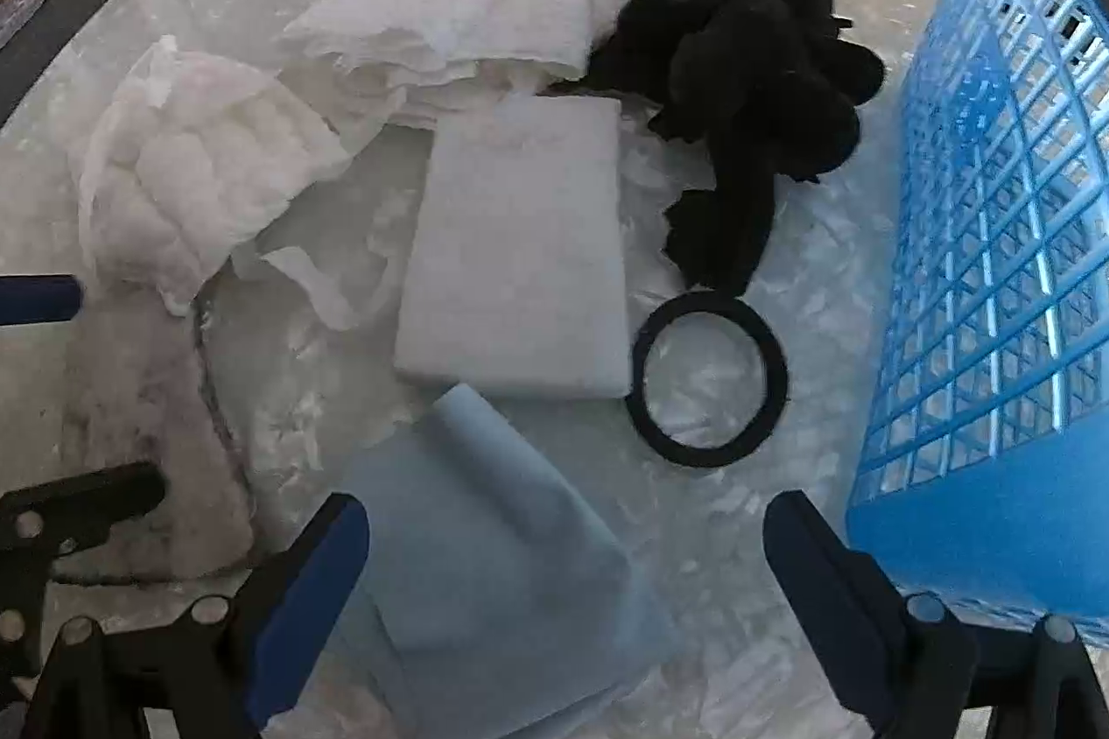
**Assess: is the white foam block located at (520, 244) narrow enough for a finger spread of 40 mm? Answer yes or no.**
No.

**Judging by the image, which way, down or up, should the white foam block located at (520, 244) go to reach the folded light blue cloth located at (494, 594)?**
Down.

